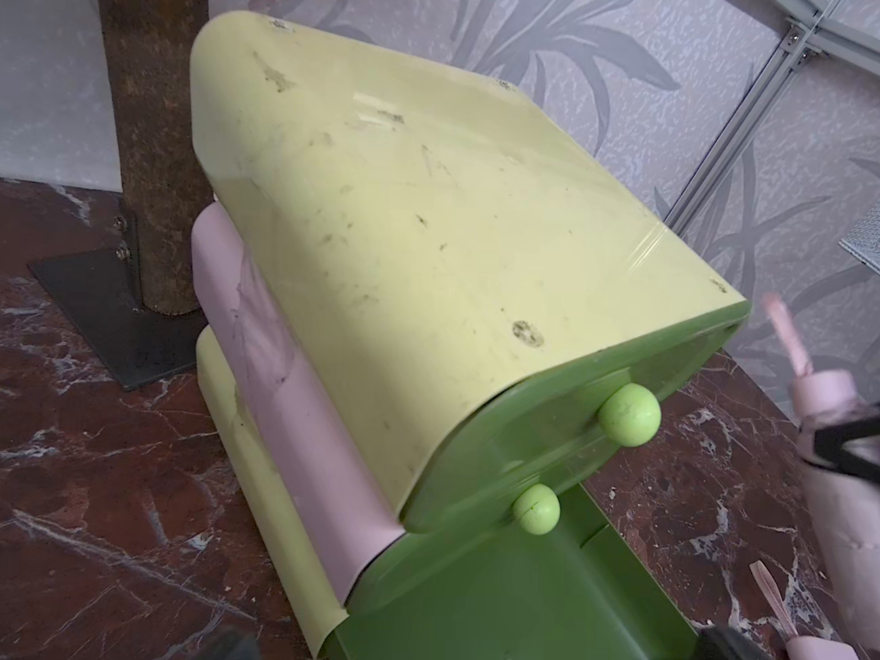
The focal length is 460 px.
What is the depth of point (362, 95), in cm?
17.7
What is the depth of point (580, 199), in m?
0.206
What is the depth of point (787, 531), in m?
0.490
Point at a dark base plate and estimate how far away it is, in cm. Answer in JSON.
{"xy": [144, 345], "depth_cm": 33.7}
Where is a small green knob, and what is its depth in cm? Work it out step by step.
Location: (629, 416)
Endpoints: (609, 438), (653, 394)
Size in the image = √((653 − 609)² + (438 − 394)²) = 62 px
Physical size ≈ 2.3 cm
Depth = focal length × physical size / size in the image = 460 × 2.3 / 62 = 17.1 cm
